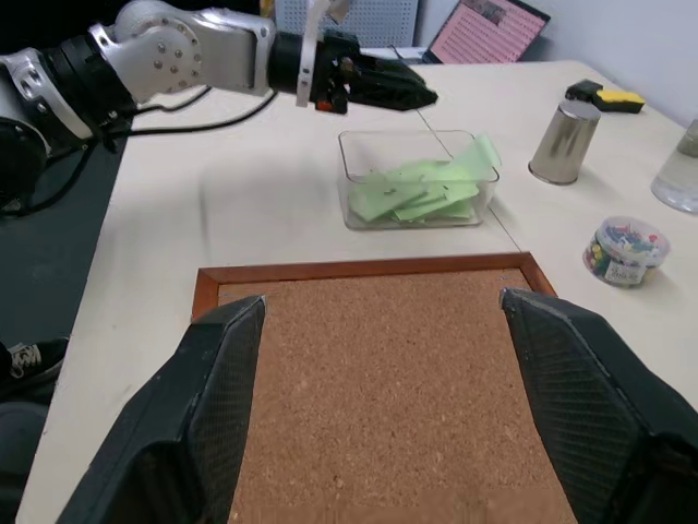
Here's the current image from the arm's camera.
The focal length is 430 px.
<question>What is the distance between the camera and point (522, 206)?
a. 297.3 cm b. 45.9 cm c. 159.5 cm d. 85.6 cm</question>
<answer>b. 45.9 cm</answer>
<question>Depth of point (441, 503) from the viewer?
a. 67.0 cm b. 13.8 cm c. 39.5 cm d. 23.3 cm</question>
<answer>d. 23.3 cm</answer>
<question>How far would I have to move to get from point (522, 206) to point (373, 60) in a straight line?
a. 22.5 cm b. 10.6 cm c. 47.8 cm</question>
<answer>a. 22.5 cm</answer>
